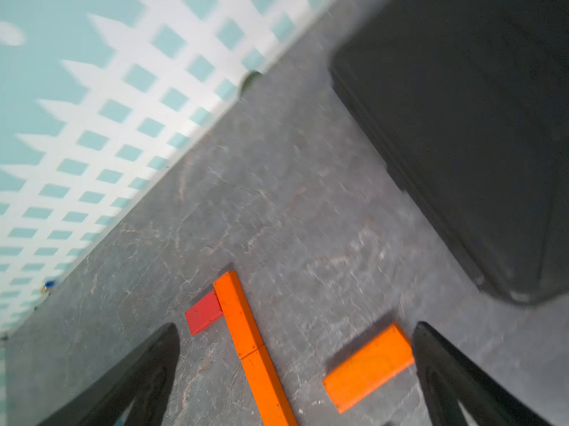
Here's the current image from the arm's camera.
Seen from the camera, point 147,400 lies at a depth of 3.3 inches.
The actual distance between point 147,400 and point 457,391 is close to 3.9 inches.
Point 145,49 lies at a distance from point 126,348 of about 16.6 inches.
